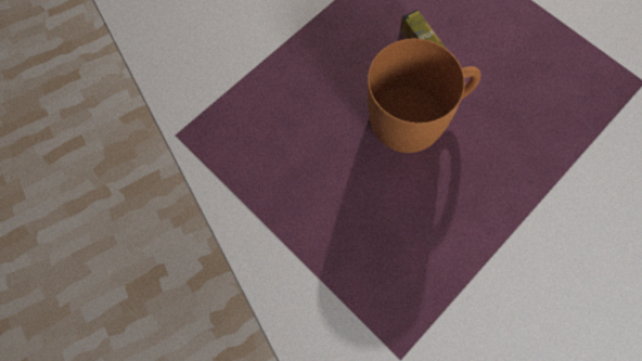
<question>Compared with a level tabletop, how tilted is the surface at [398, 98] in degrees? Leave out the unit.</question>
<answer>0</answer>
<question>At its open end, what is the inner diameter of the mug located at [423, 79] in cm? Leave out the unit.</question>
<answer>9</answer>
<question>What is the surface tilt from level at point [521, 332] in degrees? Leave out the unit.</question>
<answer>0</answer>
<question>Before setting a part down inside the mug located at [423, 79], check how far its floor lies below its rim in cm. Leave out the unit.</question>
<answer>8</answer>
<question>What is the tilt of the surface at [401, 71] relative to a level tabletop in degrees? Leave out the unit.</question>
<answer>85</answer>
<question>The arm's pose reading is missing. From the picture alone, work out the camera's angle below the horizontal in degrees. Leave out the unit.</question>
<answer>71</answer>
